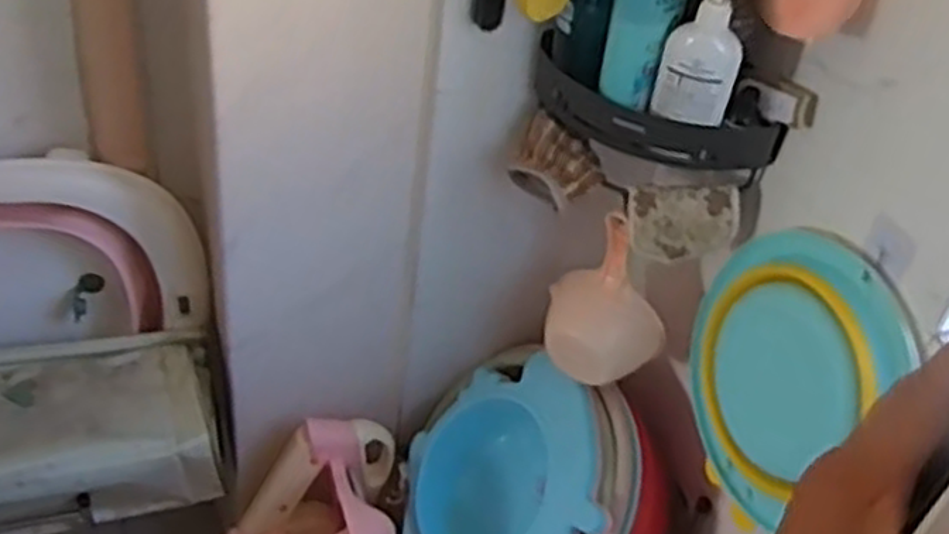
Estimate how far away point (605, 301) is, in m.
1.11
